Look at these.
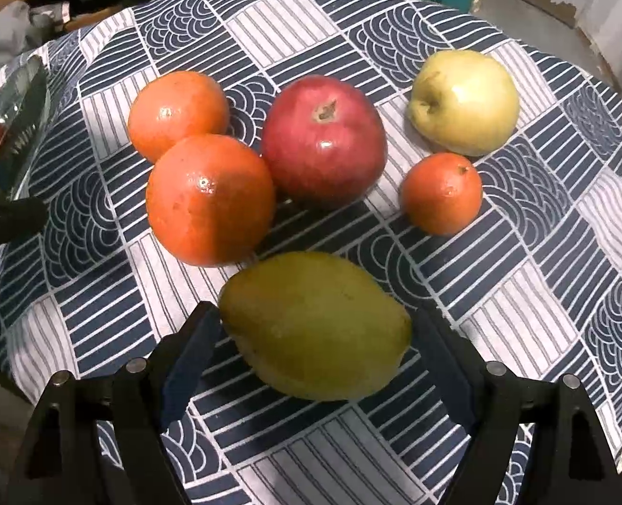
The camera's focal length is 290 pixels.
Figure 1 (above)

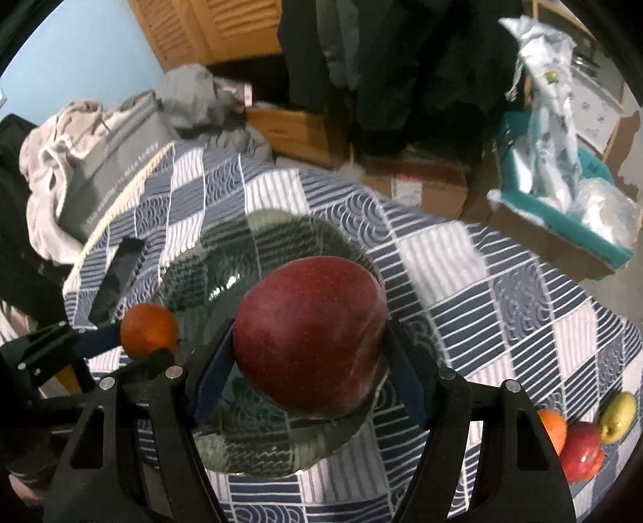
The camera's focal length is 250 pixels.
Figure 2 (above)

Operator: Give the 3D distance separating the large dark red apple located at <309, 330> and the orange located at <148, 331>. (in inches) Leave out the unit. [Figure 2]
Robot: 4.7
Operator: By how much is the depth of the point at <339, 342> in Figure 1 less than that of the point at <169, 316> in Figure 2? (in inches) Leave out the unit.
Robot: 1.9
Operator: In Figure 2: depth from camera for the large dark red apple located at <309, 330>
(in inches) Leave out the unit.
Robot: 3.2
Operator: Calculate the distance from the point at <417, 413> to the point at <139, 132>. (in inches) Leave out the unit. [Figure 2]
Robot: 23.3
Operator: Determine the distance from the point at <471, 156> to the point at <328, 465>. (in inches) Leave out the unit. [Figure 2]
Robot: 27.4
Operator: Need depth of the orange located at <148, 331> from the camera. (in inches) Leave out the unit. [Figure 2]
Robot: 5.1
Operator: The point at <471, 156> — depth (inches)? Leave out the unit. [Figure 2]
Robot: 20.0
